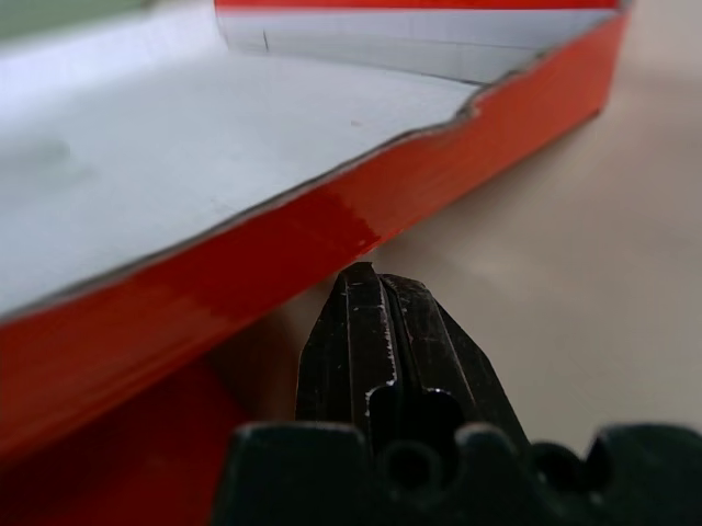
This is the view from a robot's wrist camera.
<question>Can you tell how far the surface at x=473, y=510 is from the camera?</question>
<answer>0.049 m.</answer>
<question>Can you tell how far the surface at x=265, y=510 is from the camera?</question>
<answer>0.046 m.</answer>
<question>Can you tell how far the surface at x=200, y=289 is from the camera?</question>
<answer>0.081 m.</answer>
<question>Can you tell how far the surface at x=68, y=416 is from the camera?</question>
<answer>0.082 m.</answer>
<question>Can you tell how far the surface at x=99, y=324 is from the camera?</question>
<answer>0.074 m.</answer>
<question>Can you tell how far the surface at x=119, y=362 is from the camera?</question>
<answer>0.081 m.</answer>
